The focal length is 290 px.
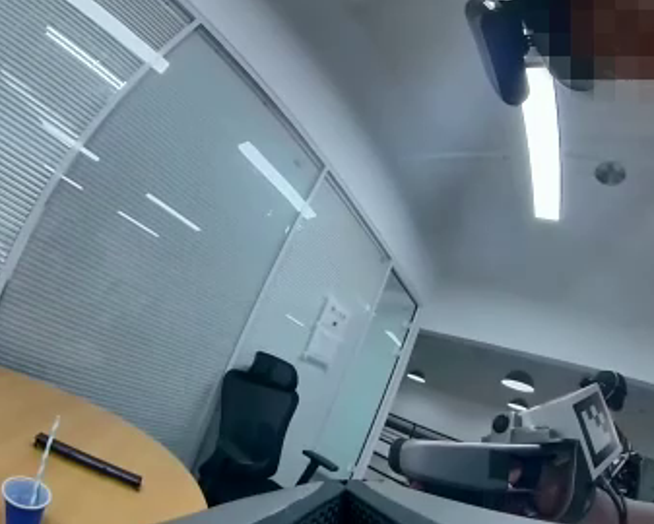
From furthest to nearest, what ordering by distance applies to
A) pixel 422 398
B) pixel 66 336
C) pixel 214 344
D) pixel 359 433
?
1. pixel 422 398
2. pixel 359 433
3. pixel 214 344
4. pixel 66 336

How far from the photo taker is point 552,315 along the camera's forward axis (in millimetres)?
2565

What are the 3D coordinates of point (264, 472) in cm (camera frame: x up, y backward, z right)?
(-119.3, -138.7, -37.8)

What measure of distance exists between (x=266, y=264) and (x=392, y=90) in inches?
66.40

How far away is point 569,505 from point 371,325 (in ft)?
8.048

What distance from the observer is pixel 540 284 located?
2818 millimetres

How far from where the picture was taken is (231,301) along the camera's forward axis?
4.949ft

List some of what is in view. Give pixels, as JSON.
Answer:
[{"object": "white straw", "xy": [47, 447]}, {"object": "blue cup", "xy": [26, 509]}]

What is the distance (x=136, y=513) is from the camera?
385 mm

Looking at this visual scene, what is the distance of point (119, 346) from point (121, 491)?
812 mm

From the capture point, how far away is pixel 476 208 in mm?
2687

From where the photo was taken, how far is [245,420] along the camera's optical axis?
140.3 centimetres

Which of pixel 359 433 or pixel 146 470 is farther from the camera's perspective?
pixel 359 433

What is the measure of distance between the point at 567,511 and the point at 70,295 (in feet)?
4.741

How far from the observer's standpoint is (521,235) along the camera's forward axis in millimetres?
2634

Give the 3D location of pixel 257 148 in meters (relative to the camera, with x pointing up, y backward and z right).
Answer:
(0.621, -1.585, -0.373)

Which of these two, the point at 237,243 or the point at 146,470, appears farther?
the point at 237,243

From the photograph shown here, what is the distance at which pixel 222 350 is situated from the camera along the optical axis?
1467 millimetres
